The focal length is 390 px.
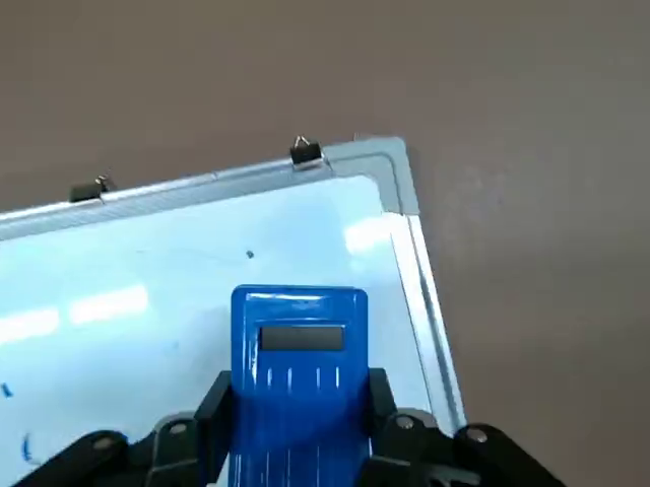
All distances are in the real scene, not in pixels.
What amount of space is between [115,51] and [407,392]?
0.851 feet

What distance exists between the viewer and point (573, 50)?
24.4 centimetres

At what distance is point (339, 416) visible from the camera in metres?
0.14

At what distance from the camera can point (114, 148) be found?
226 millimetres

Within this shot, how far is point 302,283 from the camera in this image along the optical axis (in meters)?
0.21

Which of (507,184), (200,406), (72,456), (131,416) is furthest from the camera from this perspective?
(507,184)

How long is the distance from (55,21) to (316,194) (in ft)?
0.63

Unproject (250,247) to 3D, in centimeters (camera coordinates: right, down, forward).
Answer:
(-4.1, 0.1, 21.2)

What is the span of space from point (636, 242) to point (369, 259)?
0.16 m

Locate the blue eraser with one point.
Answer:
(299, 370)

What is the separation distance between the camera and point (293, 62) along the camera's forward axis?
0.779 ft

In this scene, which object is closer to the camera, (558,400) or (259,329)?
(259,329)

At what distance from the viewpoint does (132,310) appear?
20.6cm

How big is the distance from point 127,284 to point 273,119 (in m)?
0.12

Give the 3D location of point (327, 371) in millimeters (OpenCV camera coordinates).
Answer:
(0, 45, 139)

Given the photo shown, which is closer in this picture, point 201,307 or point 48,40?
point 201,307

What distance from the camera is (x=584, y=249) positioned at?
0.747 ft

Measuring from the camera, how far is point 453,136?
23.4 cm
